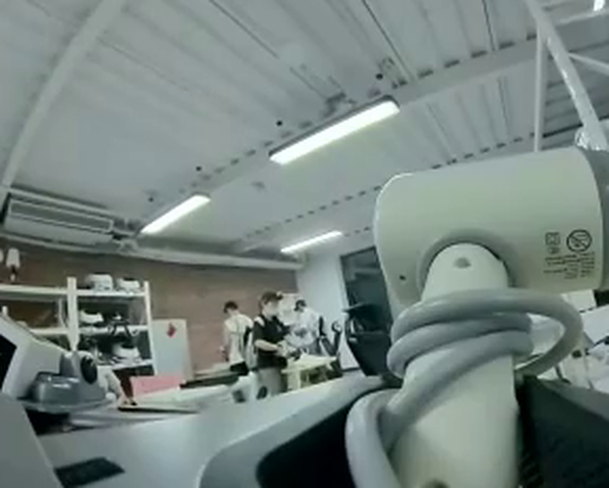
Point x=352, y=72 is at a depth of 238.3 centimeters.
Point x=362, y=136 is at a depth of 329.1 centimeters.
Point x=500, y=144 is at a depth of 355.0 centimeters.
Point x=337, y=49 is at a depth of 214.7 centimeters.
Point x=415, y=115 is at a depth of 292.4 centimeters.
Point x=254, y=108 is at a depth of 279.1 centimeters.
